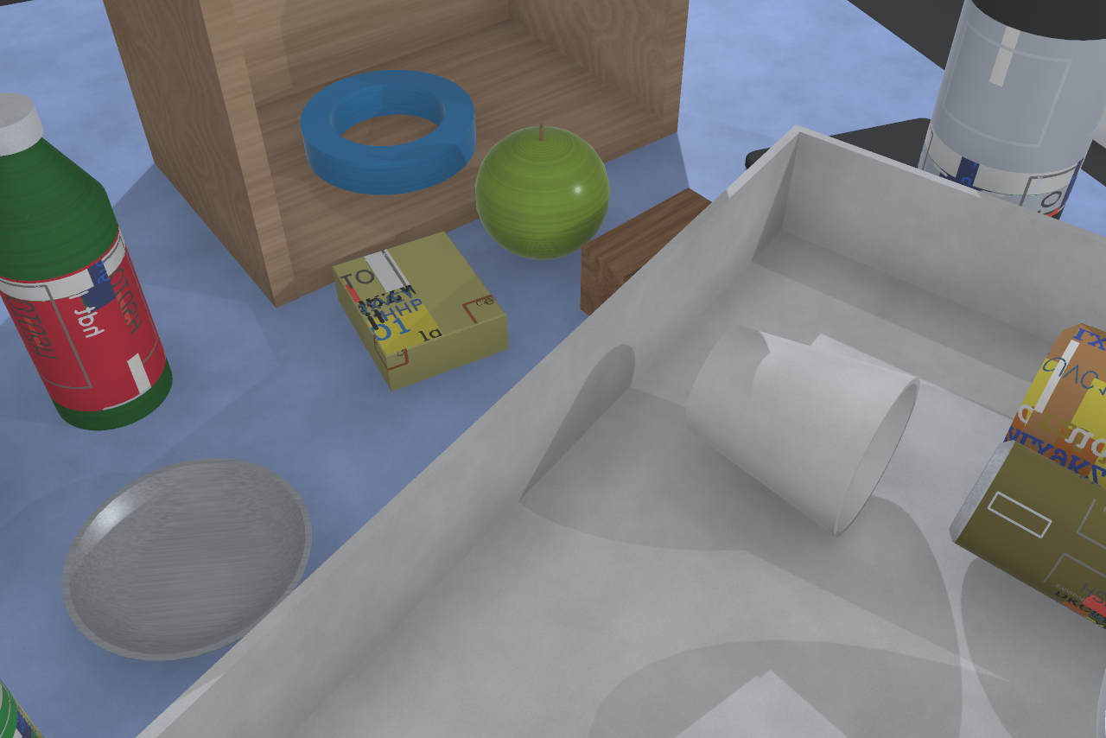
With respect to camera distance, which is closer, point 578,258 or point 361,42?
point 578,258

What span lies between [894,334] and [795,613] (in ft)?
0.659

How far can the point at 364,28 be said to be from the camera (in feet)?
2.539

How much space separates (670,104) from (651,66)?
30 mm

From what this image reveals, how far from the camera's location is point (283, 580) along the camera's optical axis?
482 millimetres

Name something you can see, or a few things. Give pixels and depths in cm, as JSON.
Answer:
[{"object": "bowl", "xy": [187, 559], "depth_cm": 49.9}, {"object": "box", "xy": [420, 309], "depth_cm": 58.6}]

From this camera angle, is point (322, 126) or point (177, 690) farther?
point (322, 126)

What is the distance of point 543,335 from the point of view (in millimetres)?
611

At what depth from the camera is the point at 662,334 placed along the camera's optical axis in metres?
0.584

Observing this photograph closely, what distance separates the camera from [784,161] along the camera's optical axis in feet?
2.044

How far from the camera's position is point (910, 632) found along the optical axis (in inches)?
18.56

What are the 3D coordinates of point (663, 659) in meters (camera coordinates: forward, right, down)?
(0.462, 0.048, 0.126)

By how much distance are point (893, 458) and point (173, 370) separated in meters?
0.390

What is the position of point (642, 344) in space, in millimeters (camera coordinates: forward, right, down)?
(567, 47, -13)

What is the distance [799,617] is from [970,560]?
0.090m

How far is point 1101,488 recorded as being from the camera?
0.455 m

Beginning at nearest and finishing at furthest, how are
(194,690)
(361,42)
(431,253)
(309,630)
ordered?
(194,690) < (309,630) < (431,253) < (361,42)

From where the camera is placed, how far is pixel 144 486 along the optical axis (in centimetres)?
51.0
